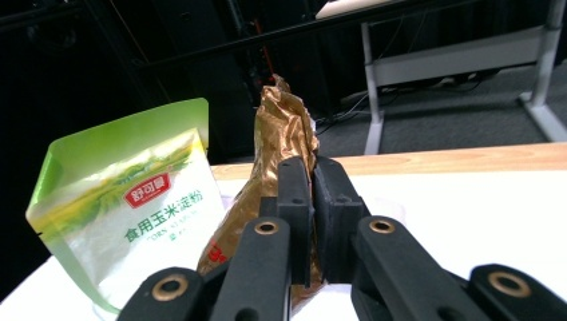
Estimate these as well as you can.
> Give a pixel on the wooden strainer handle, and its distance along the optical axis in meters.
no wooden strainer handle in view
> Give the depth of the gold pouch relative to the camera.
0.122 m
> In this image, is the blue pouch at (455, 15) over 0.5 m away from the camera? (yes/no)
not visible
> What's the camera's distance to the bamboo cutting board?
no bamboo cutting board in view
> which of pixel (420, 74) and the green pouch at (126, 214) does the camera see from farther away
pixel (420, 74)
> what is distance of pixel (543, 256) to the camera
0.246 m
> Calculate the distance from pixel (171, 104) to pixel (131, 146).
0.049 m
